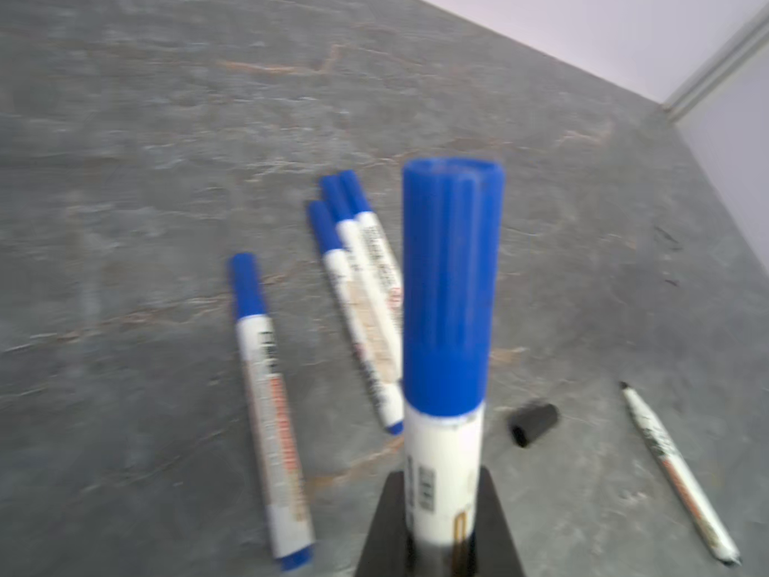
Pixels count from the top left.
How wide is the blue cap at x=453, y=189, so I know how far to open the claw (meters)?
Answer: 0.013 m
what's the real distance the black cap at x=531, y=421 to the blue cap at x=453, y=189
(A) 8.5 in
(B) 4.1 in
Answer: (A) 8.5 in
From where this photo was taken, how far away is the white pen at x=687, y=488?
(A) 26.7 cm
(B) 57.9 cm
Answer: (A) 26.7 cm
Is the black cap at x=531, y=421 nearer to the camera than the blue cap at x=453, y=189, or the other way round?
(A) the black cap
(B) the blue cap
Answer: (B) the blue cap
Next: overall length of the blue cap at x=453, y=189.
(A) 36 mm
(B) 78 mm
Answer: (A) 36 mm
